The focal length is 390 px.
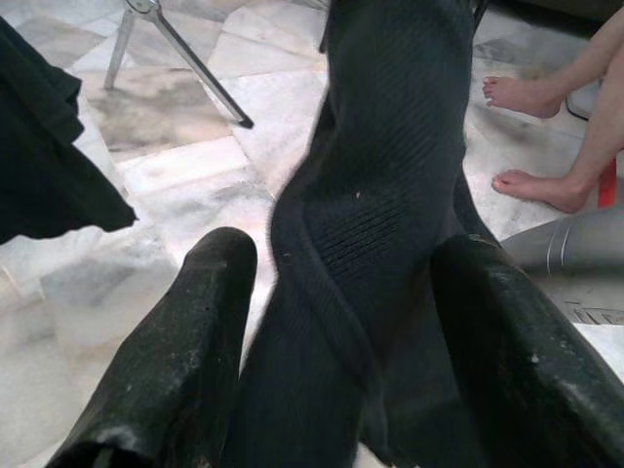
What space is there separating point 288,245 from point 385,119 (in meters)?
0.035

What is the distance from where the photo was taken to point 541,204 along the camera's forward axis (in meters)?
1.000

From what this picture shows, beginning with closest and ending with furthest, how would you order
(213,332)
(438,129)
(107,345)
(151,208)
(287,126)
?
(213,332), (438,129), (107,345), (151,208), (287,126)

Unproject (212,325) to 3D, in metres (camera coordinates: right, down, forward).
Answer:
(-0.016, 0.014, 0.062)

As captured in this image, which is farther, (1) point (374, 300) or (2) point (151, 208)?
(2) point (151, 208)

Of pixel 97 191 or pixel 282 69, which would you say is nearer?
pixel 97 191

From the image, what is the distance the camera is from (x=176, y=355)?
0.183 feet

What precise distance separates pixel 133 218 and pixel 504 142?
3.172ft

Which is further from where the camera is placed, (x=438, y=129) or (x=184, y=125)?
(x=184, y=125)

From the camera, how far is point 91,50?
3.449 feet

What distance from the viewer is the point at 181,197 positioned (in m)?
0.904

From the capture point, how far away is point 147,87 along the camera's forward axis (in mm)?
1028

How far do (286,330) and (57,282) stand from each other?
0.876m

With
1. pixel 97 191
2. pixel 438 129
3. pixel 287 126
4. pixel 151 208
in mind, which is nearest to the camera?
pixel 438 129

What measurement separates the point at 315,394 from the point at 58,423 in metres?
0.806

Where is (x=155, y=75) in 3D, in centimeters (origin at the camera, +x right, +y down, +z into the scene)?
(-42.9, -44.5, 104.8)

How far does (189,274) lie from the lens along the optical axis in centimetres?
7.2

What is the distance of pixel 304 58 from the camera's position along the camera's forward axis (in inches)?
45.78

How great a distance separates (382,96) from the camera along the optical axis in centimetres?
8.1

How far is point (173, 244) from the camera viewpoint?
85.2 centimetres

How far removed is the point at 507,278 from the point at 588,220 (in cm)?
32.4

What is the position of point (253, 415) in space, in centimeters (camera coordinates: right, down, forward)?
(-1.3, 3.8, 8.3)

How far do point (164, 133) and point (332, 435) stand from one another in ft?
3.326
